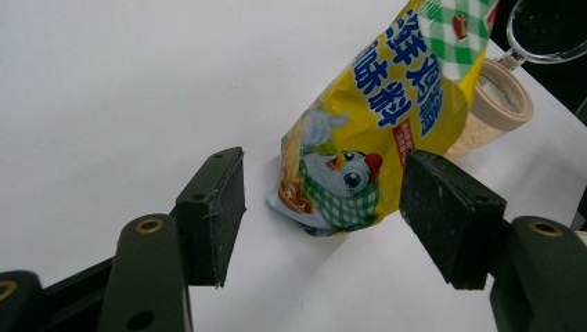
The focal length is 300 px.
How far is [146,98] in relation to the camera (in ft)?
0.81

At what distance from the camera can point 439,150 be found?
0.476 ft

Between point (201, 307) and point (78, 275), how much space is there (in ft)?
0.47

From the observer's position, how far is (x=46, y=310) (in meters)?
0.06

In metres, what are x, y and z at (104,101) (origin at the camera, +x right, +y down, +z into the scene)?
(-0.148, -0.050, 0.233)

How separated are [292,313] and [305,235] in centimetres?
5.7

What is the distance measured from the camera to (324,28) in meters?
0.38

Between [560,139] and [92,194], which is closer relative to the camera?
[92,194]

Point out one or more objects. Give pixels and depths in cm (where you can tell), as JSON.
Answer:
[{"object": "pouch", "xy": [374, 132], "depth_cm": 17.2}, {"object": "jar", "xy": [500, 104]}]

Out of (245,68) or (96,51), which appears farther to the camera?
(245,68)

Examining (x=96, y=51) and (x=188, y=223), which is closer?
(x=188, y=223)

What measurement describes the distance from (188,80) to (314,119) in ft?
0.45

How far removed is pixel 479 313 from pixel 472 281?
0.807ft

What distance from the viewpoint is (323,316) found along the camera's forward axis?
21.5 cm

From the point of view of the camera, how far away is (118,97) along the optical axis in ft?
0.78

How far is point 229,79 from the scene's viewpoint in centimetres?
28.8

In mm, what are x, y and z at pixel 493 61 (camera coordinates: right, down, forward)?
(198, -104, 295)

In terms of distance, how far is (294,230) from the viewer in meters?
0.24
